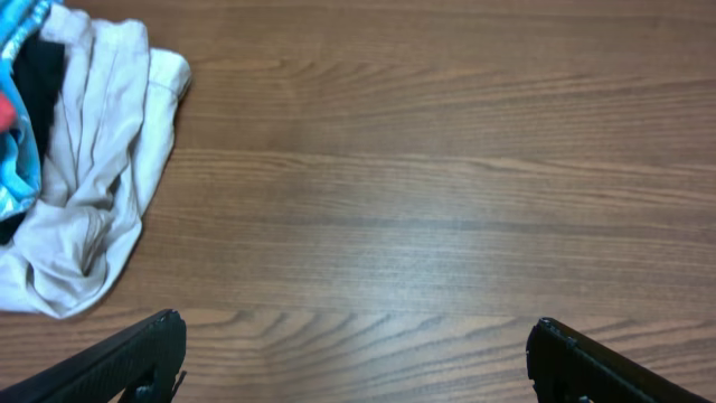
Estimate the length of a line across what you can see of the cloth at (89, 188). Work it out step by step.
True size ≈ 26.9 cm
Endpoints: (66, 316), (120, 23)
Apparent size = √((120 − 66)² + (316 − 23)²) = 298 px
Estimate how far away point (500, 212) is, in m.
0.367
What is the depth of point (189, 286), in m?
0.328
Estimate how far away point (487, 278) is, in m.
0.342
